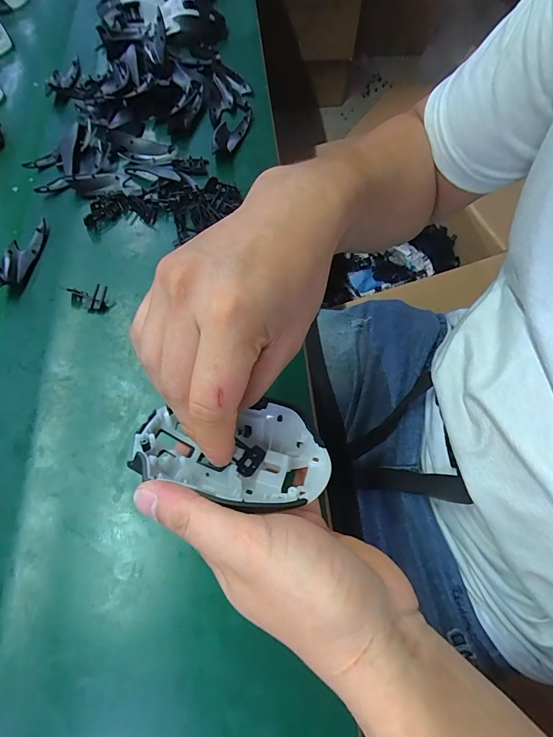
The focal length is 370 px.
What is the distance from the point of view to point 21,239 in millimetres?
398

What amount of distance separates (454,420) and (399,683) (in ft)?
0.724

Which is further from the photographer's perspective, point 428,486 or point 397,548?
point 397,548

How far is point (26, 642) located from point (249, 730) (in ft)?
0.541

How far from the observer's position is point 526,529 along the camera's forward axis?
0.917 ft

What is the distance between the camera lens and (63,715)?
0.235 metres

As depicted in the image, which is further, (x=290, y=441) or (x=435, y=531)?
(x=435, y=531)

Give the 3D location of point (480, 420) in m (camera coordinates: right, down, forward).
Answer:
(0.163, 0.042, 0.305)

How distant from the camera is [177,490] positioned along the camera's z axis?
0.596ft

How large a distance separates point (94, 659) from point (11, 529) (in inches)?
4.53

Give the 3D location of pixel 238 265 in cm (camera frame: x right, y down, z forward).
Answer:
(-1.7, -4.6, 16.8)

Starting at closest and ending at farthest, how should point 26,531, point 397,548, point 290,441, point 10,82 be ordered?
point 290,441, point 26,531, point 397,548, point 10,82

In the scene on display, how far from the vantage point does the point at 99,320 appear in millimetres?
367

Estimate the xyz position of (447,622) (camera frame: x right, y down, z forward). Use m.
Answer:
(0.160, 0.239, 0.350)

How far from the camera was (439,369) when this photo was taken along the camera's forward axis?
0.348m

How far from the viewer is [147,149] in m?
0.461

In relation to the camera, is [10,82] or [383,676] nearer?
[383,676]

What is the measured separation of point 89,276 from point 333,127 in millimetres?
1513

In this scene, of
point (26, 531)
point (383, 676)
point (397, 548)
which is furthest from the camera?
point (397, 548)

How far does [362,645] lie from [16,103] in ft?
2.331

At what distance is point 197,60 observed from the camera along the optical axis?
1.730 ft

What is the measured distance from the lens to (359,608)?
149 mm

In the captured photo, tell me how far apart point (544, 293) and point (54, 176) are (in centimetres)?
51.3
